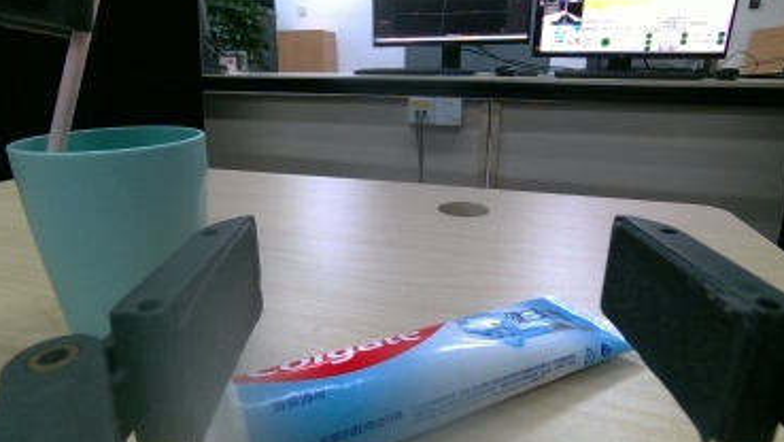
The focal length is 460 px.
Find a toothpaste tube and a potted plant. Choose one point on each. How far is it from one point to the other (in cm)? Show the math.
Toothpaste tube: at (341, 402), depth ≈ 15.3 cm
Potted plant: at (239, 15), depth ≈ 222.9 cm
Offset across the image ≈ 124.6 cm
Depth offset = 222.9 - 15.3 = 207.6 cm
Straight-line distance = sqrt(offset across the image^2 + depth offset^2) = sqrt(124.6^2 + 207.6^2) = 242.1 cm
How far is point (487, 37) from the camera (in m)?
1.690
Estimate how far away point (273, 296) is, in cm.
28.1
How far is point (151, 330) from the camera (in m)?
0.061
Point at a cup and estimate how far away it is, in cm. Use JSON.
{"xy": [113, 194], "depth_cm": 19.9}
